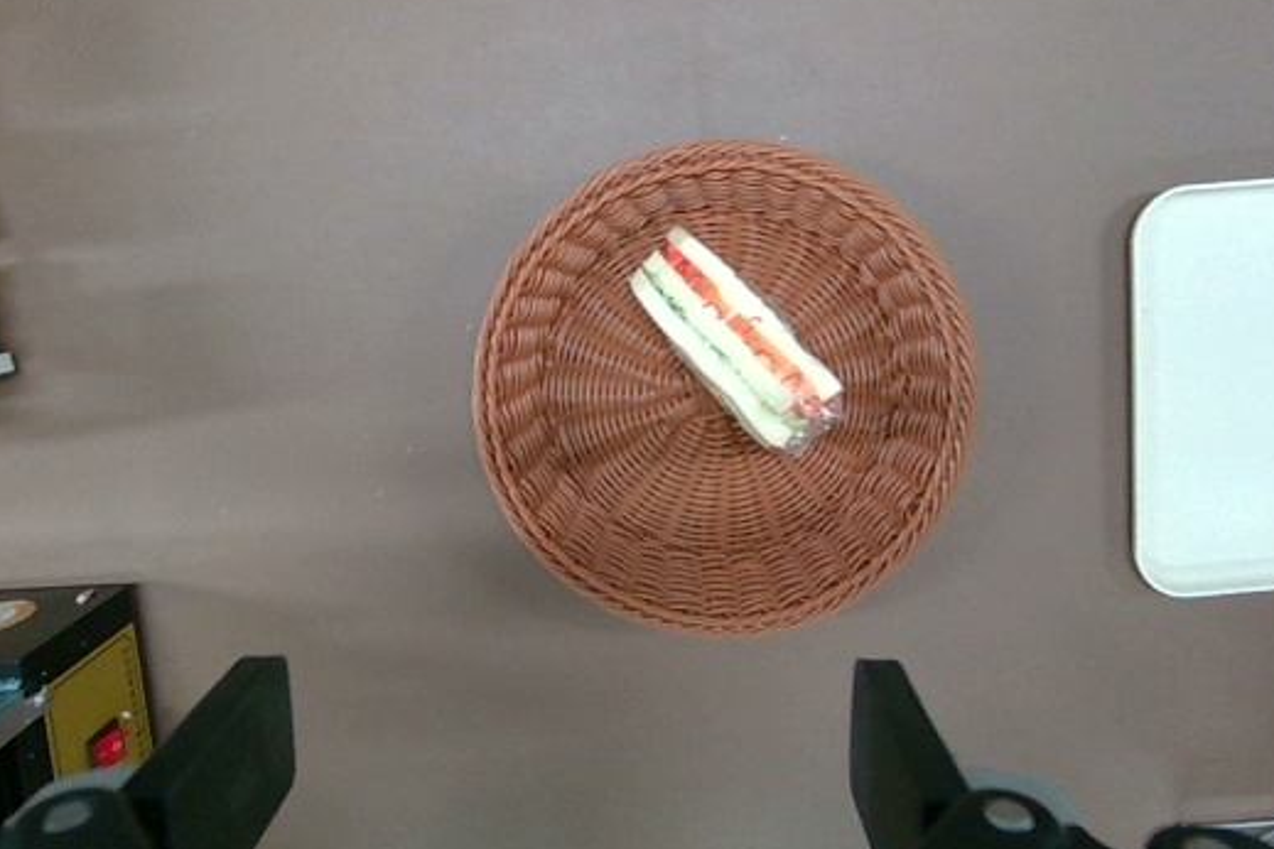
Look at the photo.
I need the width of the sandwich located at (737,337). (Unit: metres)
0.053 metres

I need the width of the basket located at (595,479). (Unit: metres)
0.291 metres

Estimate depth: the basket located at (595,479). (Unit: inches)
23.8 inches

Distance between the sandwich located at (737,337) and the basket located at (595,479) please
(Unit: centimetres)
14.9 centimetres

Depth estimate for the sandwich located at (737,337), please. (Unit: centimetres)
51.5 centimetres

